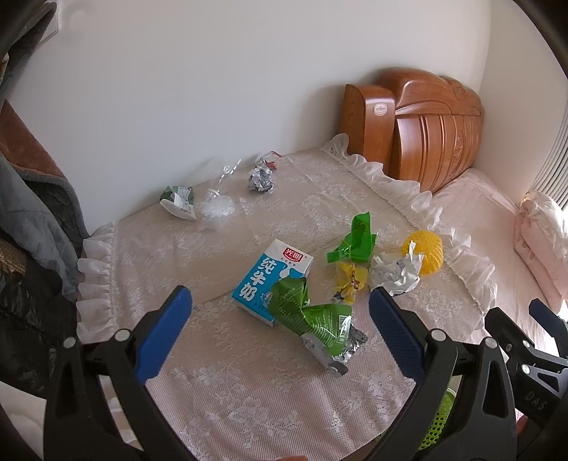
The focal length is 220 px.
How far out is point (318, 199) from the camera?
434 mm

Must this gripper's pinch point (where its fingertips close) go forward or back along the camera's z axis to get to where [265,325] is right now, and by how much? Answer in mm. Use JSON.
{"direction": "forward", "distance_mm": 145}

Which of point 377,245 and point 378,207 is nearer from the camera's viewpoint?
point 377,245

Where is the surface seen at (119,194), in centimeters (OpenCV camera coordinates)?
(-36.3, -8.4, 39.3)

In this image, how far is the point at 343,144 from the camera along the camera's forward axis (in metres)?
0.538

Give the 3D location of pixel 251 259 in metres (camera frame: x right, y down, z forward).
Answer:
(-0.045, 0.045, 0.344)

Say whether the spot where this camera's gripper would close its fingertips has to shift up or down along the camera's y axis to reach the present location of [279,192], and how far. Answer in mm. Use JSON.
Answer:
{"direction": "up", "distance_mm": 117}

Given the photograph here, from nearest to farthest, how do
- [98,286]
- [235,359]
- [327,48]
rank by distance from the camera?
1. [235,359]
2. [98,286]
3. [327,48]

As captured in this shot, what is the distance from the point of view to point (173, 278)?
322 mm

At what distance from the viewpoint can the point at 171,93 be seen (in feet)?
1.065

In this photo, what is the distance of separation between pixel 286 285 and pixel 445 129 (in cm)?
92.0

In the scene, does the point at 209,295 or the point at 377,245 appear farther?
the point at 377,245

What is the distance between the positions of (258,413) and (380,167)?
55.7 centimetres

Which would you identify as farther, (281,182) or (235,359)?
(281,182)

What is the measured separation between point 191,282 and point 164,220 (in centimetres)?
17.3

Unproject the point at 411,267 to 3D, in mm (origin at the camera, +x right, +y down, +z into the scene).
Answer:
(188, 52, 267)

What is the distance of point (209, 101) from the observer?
37.5cm

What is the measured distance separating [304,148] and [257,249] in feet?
1.139

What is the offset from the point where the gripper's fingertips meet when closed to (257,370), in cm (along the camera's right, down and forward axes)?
(-2.8, 14.2, 10.6)

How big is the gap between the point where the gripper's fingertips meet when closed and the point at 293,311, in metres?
0.117

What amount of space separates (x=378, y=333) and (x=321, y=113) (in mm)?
520

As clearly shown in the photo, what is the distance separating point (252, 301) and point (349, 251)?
0.154 meters

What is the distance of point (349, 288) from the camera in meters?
0.269

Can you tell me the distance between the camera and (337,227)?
382mm

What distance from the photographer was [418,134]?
560 mm

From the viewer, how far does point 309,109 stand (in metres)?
0.489

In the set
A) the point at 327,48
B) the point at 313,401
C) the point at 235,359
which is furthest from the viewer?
the point at 327,48
